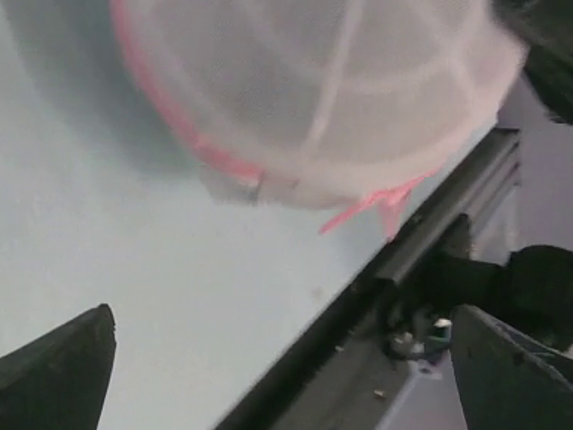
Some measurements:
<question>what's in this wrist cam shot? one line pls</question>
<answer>A whitish mesh bag with pink trim hangs over a pale flat surface, with dark gripper fingertips at the bottom corners.</answer>
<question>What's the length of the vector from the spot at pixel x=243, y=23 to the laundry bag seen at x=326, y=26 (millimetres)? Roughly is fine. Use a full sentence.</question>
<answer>In the real scene, the spot at pixel x=243, y=23 and the laundry bag seen at x=326, y=26 are separated by 25 millimetres, point to point.</answer>
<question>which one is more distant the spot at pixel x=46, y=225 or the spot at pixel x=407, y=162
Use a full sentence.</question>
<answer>Between the spot at pixel x=46, y=225 and the spot at pixel x=407, y=162, the one lying at greater depth is the spot at pixel x=46, y=225.</answer>
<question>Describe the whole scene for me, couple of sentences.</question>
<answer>A sheer, whitish mesh item with pink edging and a pink tie or tab is at the top, over a pale, smooth surface. A dark edge runs diagonally along the right side of that surface, with blurry dark items beyond it. Two dark gripper tips poke in at the bottom left and right.</answer>
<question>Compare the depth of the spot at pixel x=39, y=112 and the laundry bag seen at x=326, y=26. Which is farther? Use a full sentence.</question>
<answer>Of the two, the spot at pixel x=39, y=112 and the laundry bag seen at x=326, y=26, the farther is the spot at pixel x=39, y=112.</answer>
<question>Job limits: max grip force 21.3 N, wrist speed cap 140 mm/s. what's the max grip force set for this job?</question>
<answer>21.3 N</answer>
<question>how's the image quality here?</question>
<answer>Soft and blurry, low detail</answer>
